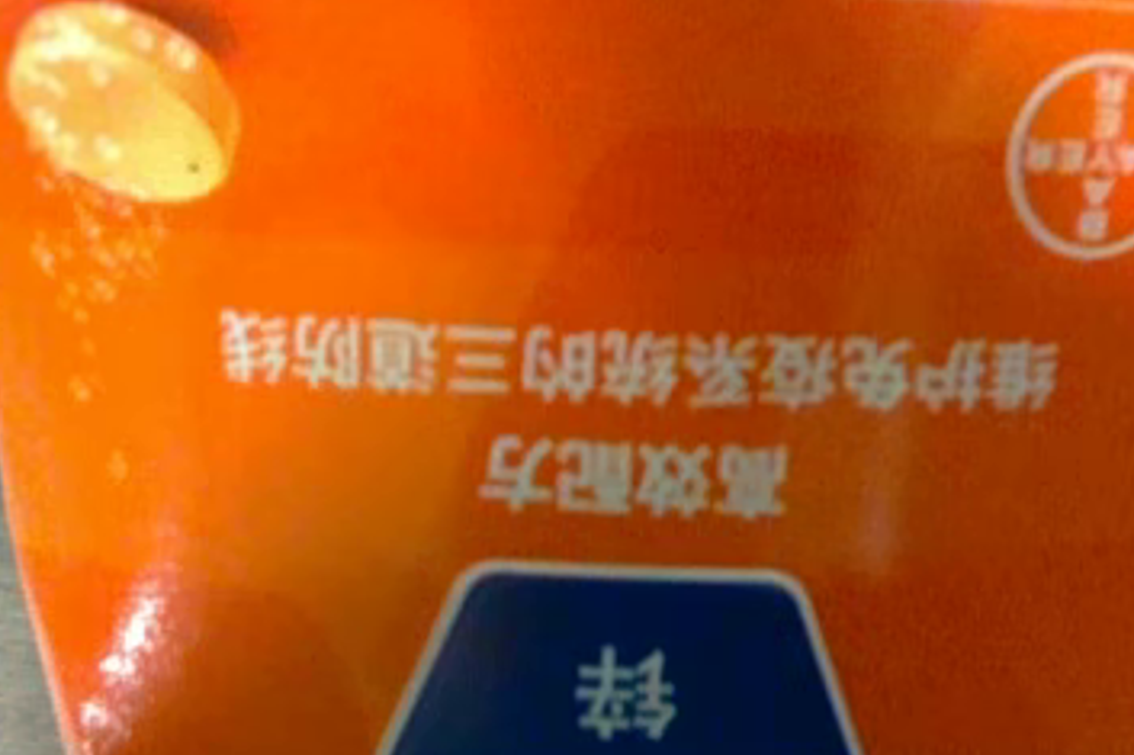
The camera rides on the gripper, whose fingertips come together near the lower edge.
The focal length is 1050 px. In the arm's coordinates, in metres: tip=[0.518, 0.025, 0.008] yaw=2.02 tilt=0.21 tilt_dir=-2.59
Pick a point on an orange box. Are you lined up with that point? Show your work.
Orange box: at (650, 162)
Where the gripper would land: (561, 640)
Gap right in the picture: about 0.005 m
Gap up in the picture: about 0.052 m
Picture right, in the arm's axes = (cos(yaw), sin(yaw)) = (cos(2.02), sin(2.02)) = (-0.434, 0.901)
Picture up, in the arm's axes = (-sin(yaw), cos(yaw)) = (-0.901, -0.434)
Move = gap right * picture right + gap up * picture up = 0.005 * (-0.434, 0.901) + 0.052 * (-0.901, -0.434) = (-0.049, -0.018) m
Target = tip + move = (0.518, 0.025) + (-0.049, -0.018) = (0.469, 0.007) m
Length of the move = sqrt((-0.049)^2 + (-0.018)^2) = 0.052 m
Lined up (within 0.02 m)? 0.052 >= 0.02, so no
